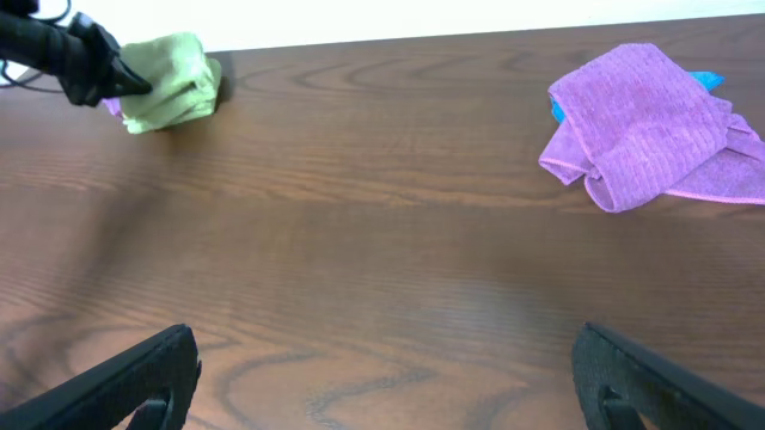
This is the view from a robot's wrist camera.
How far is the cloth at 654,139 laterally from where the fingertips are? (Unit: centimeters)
right: 27.2 centimeters
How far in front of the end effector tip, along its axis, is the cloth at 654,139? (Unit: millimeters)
approx. 309 millimeters
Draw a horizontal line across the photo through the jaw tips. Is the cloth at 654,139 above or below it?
above
